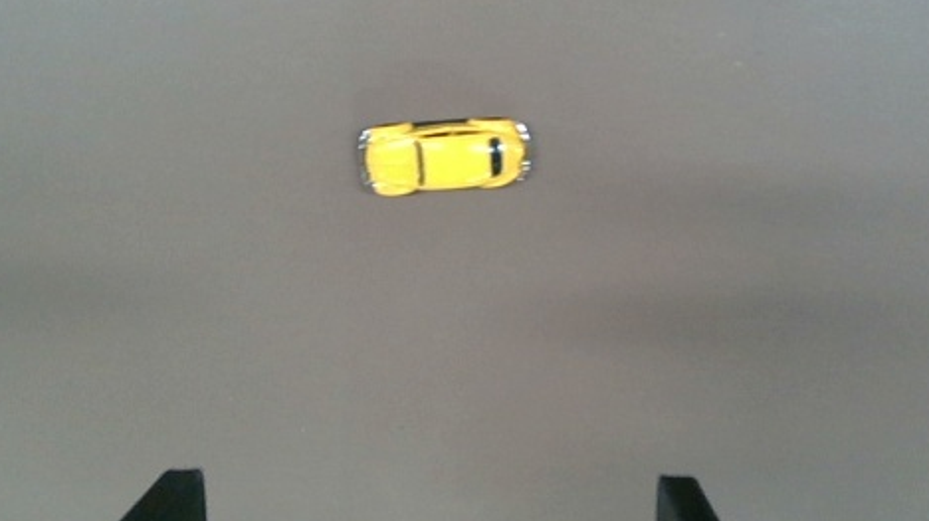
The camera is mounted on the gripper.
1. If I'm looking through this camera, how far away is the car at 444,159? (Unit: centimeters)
About 50 centimeters
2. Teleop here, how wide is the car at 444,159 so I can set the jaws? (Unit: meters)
About 0.05 meters
